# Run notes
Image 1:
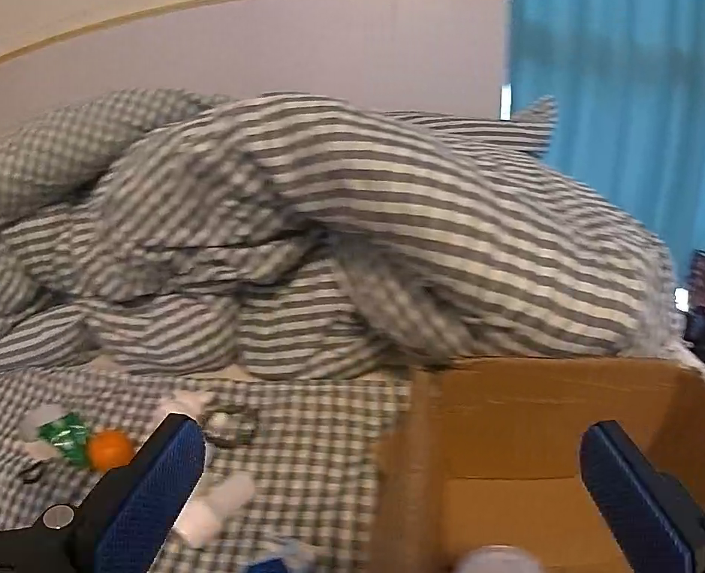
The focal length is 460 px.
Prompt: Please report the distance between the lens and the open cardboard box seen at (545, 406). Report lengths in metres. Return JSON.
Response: {"result_m": 0.369}

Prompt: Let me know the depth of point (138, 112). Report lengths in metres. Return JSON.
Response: {"result_m": 0.607}

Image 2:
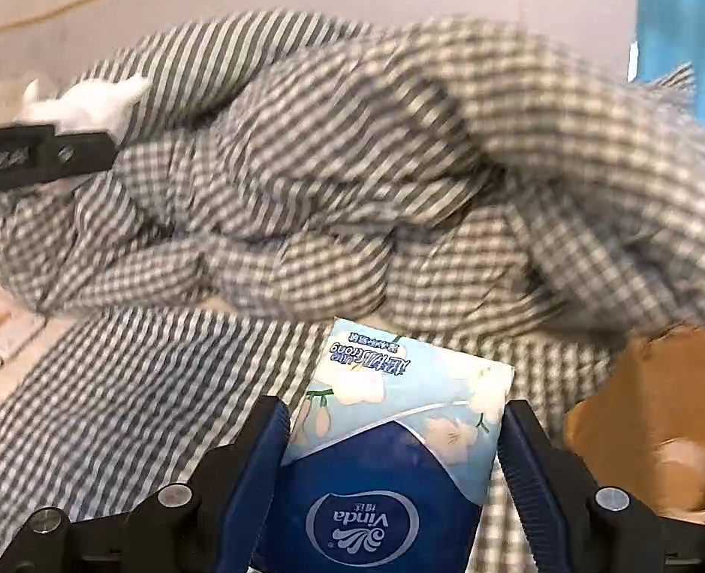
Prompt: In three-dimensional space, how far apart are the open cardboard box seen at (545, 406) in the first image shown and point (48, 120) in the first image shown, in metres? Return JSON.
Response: {"result_m": 0.733}

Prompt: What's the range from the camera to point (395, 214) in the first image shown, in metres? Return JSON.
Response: {"result_m": 0.393}

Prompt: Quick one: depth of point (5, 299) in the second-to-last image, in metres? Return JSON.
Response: {"result_m": 0.591}

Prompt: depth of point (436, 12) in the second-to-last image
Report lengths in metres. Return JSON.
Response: {"result_m": 1.143}

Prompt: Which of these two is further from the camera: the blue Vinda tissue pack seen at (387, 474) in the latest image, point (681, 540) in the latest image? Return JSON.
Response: {"result": "blue Vinda tissue pack seen at (387, 474) in the latest image"}

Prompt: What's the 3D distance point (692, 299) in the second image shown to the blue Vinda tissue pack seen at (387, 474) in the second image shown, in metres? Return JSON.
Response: {"result_m": 0.323}

